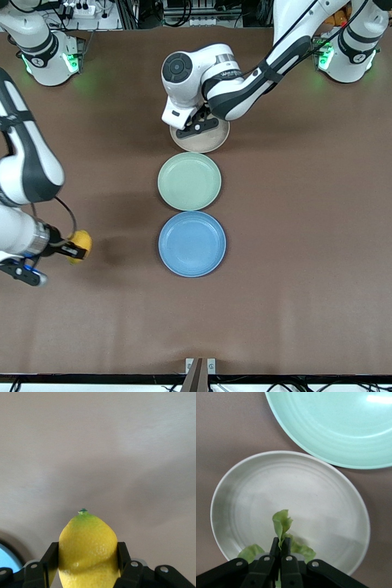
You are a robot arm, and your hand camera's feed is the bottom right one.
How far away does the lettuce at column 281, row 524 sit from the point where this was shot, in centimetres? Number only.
14.9
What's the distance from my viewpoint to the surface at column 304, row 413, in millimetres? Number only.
160
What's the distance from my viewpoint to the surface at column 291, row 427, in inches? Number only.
6.2
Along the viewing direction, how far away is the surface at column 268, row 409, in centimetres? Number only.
17.5
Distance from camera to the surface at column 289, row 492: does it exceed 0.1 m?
yes
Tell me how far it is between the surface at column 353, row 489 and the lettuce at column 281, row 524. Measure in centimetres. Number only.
8.2
